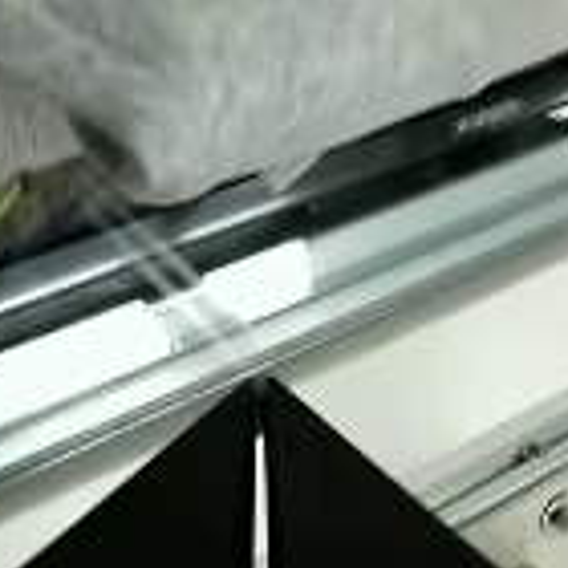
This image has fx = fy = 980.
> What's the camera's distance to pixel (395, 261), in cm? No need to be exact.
34 centimetres
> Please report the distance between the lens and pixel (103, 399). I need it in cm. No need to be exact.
29 centimetres
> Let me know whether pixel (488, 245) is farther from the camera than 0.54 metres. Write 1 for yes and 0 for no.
0
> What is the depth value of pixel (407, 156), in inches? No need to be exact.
13 inches
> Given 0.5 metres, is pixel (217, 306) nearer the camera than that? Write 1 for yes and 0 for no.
1
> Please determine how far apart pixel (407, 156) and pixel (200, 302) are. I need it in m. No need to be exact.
0.09 metres
